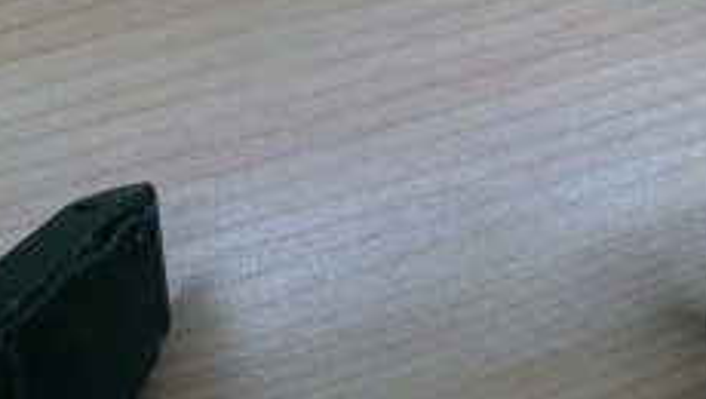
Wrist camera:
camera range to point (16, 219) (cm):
11
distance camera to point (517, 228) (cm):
11
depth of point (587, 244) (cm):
11
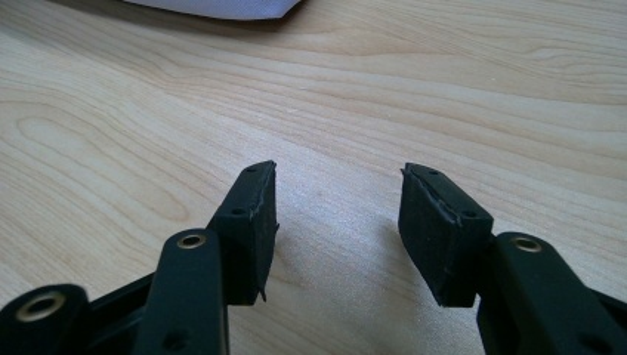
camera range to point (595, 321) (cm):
5
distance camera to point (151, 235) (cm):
11
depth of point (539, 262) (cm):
6
